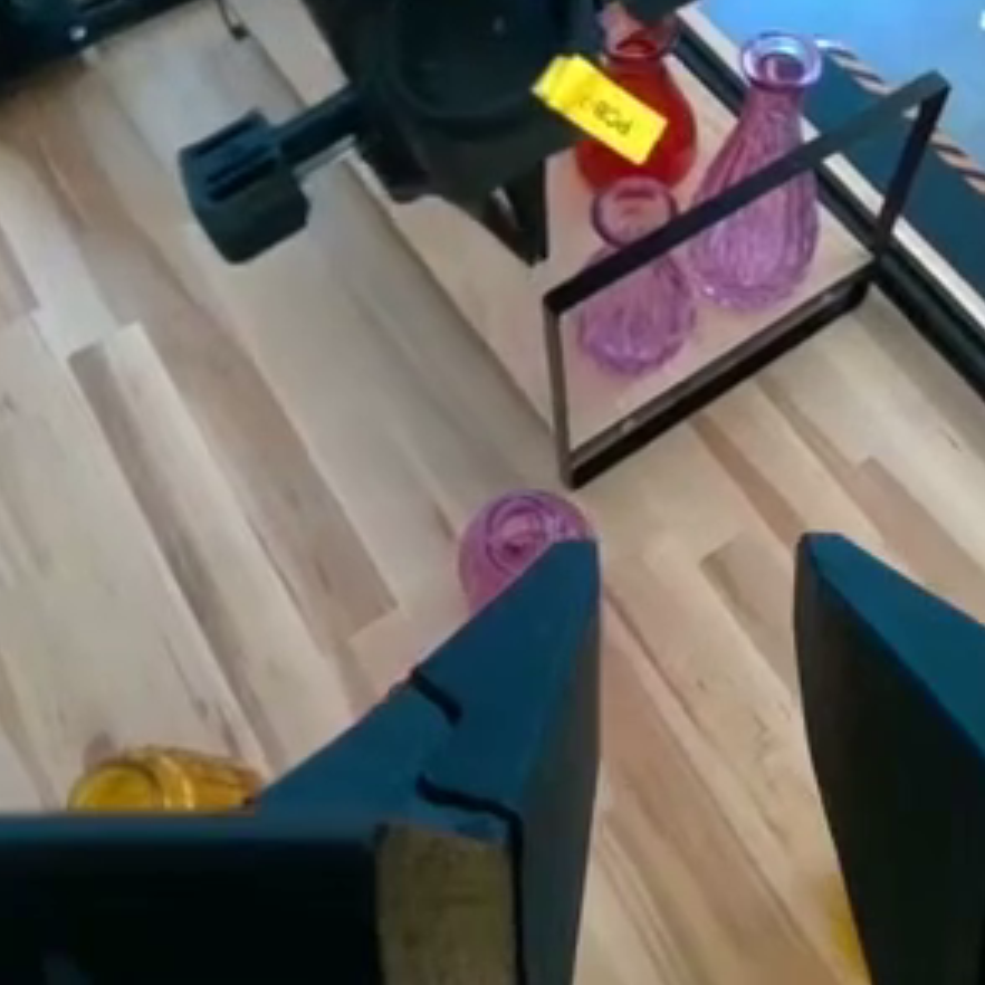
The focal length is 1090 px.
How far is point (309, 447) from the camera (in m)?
0.580
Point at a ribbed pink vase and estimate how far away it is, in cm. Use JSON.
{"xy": [527, 517], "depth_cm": 44.0}
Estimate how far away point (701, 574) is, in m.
0.547
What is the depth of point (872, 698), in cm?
8.3
